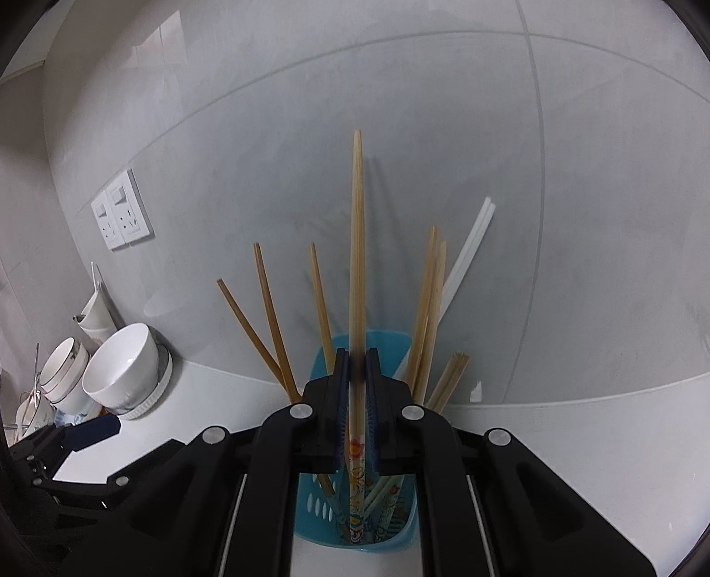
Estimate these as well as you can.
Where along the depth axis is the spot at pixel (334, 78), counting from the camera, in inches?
5.3
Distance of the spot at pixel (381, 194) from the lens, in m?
0.174
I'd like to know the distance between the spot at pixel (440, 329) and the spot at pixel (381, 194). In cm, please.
12.0
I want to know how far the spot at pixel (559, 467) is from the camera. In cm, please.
17.7
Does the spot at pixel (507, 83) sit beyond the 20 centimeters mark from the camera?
no
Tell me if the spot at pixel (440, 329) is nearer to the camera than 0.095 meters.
no
